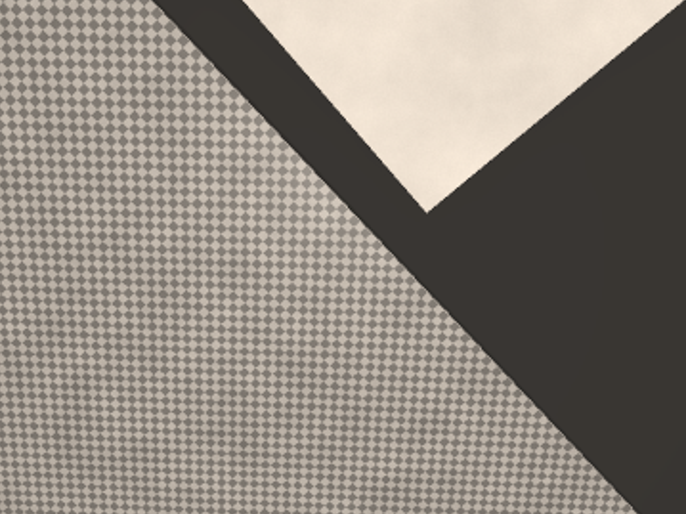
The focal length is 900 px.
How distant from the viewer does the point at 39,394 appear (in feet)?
4.369

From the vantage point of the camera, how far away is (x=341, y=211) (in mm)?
1259

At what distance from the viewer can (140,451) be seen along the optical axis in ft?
4.461

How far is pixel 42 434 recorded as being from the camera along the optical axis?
53.15 inches

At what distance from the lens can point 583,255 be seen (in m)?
0.439

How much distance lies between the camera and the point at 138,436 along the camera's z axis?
4.437 ft

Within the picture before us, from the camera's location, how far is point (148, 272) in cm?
128.0

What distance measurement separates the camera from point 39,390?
4.363 ft

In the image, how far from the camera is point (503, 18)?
1.332 ft

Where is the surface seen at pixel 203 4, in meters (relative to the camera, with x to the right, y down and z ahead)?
(-0.063, -0.113, 0.404)
